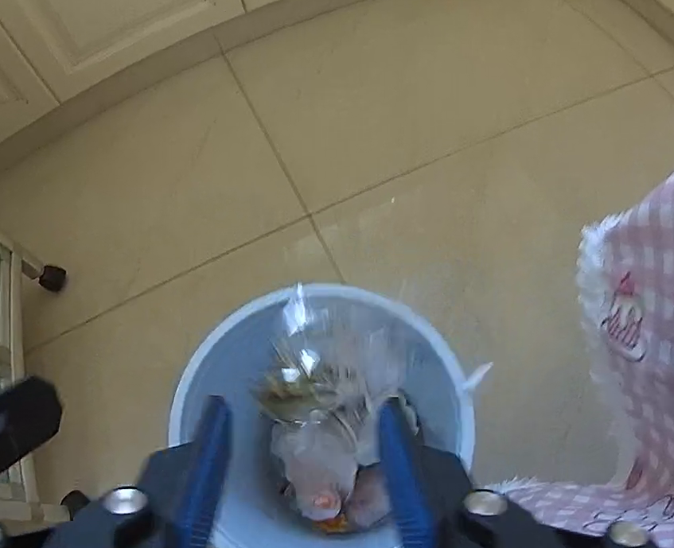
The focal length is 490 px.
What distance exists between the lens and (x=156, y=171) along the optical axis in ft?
2.765

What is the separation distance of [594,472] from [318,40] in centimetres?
92.2

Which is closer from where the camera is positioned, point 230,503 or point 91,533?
point 91,533

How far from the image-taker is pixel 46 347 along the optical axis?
2.357 ft

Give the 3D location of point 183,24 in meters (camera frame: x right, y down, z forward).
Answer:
(-0.297, -0.502, 0.857)

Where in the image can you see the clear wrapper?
(326,399)

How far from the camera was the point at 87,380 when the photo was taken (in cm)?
68.6

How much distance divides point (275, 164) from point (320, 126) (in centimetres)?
10.7

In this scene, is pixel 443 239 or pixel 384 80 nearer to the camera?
pixel 443 239

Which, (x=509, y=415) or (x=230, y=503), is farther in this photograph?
(x=509, y=415)

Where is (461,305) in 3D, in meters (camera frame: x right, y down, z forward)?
(0.173, 0.042, 0.670)

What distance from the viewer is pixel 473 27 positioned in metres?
0.917

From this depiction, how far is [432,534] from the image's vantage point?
7.5cm

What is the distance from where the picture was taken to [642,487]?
11.39 inches

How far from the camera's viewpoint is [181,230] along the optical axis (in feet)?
2.560

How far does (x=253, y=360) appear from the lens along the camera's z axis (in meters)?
0.452

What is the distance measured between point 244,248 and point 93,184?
36.6 centimetres

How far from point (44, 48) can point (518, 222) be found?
898 mm
